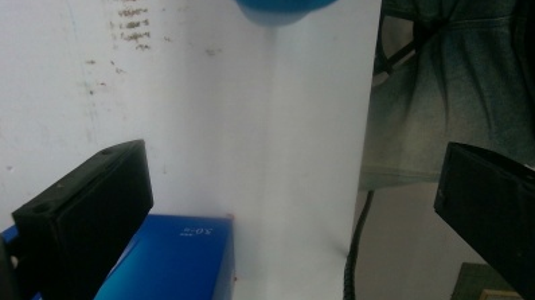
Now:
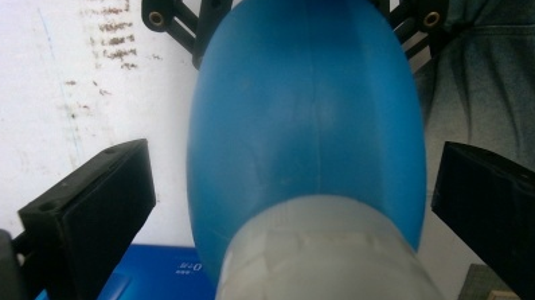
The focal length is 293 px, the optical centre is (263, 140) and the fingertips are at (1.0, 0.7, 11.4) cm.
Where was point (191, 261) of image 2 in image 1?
[193, 226]
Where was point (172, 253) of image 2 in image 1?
[176, 220]
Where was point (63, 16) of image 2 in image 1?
[87, 3]
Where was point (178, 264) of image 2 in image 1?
[181, 228]
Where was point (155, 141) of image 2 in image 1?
[164, 116]
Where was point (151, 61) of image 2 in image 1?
[162, 43]
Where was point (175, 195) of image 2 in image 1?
[180, 167]
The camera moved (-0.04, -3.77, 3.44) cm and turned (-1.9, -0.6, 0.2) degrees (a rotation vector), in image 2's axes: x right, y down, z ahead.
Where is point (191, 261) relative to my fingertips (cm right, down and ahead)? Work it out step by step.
Same point in image 1: (193, 226)
Lens distortion: small
Without the rotation = (193, 226) rotated by (1.9, 0.6, -0.2) degrees = (197, 216)
Shift in y = 216 - 261 = -45 px
Pixels from centre = 216 - 140 = 76 px
Depth = (focal length * move down - pixels from centre * move ahead) / shift = (293 * (-3.77) - 76 * 3.44) / (-45) = (-1104.61 - 261.44) / (-45) = -1366.05 / (-45) = 30.4 cm
Right of the camera ≈ -7.5 cm
Down from the camera ≈ 12.7 cm
From the fingertips = (right, down, depth) - fingertips = (-7.5, 12.7, 30.4) - (1.0, 0.7, 11.4) = (-8.5, 12.0, 19.0) cm
Between the fingers? no
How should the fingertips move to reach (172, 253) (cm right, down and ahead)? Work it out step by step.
Same point in image 1: (176, 220)
Lens distortion: small
Without the rotation = (176, 220) rotated by (1.9, 0.6, -0.2) degrees = (180, 210)
Shift in y = 210 - 253 = -43 px
Pixels from centre = 210 - 140 = 70 px
Depth = (focal length * move down - pixels from centre * move ahead) / shift = (293 * (-3.77) - 70 * 3.44) / (-43) = (-1104.61 - 240.8) / (-43) = -1345.41 / (-43) = 31.3 cm
Right of the camera ≈ -9.8 cm
Down from the camera ≈ 12.2 cm
From the fingertips = (right, down, depth) - fingertips = (-9.8, 12.2, 31.3) - (1.0, 0.7, 11.4) = (-10.8, 11.5, 19.9) cm
Between the fingers? no
